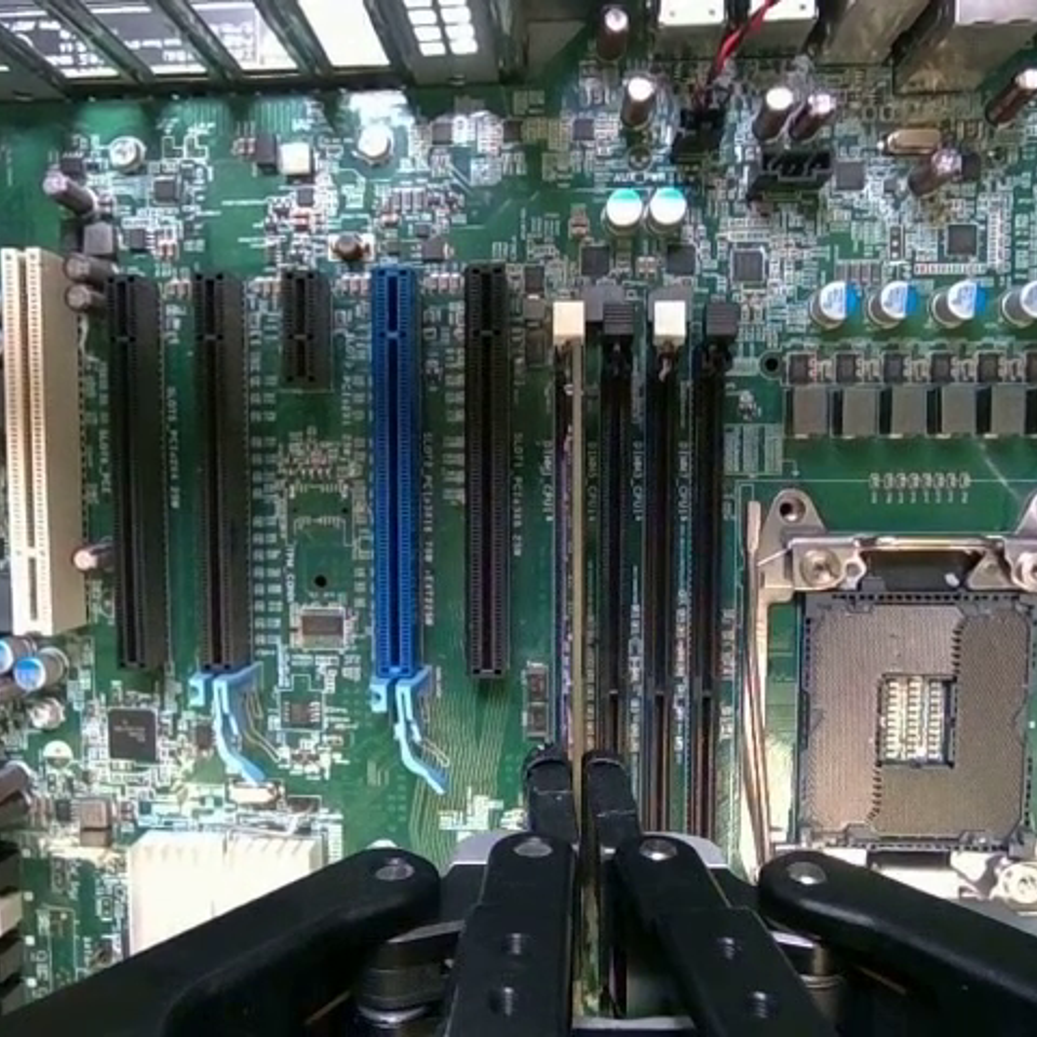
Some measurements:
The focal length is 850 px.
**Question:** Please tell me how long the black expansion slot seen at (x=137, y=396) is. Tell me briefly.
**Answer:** Somewhere around 3 in.

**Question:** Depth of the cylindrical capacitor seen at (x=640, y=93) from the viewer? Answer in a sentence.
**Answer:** I'd estimate 7 in.

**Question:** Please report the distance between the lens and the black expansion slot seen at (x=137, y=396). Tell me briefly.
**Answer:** Estimated at 8 in.

